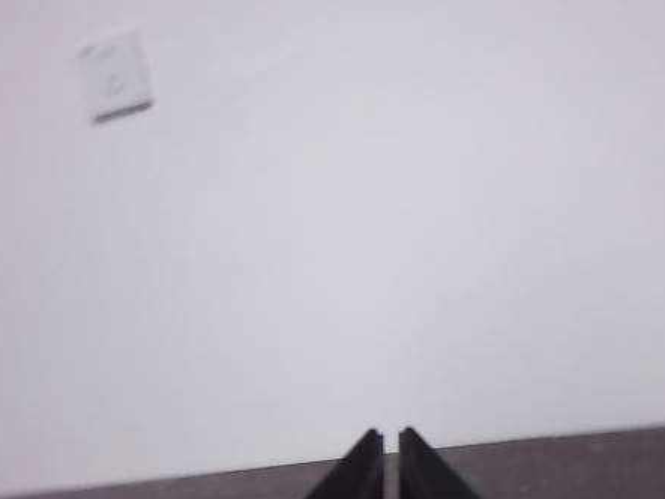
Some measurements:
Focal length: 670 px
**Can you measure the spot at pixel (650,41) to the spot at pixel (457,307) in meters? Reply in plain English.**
Estimated: 0.339 metres.

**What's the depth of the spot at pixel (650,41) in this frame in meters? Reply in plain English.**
That's 0.676 metres.

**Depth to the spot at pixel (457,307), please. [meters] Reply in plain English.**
About 0.753 metres.

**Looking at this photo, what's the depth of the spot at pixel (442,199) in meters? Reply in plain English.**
About 0.752 metres from the camera.

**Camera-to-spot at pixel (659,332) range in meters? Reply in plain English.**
The depth is 0.684 metres.

